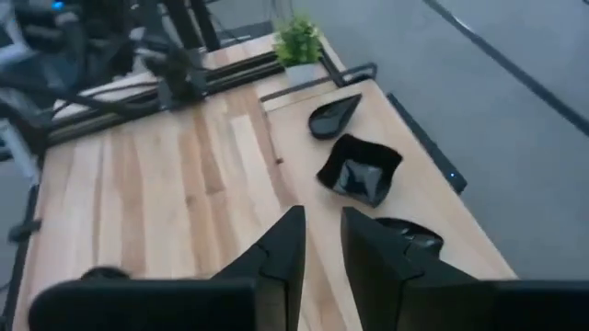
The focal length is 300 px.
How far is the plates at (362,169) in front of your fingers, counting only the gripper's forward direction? 28.3 centimeters
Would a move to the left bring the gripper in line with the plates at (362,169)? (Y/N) N
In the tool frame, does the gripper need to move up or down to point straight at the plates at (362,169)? down
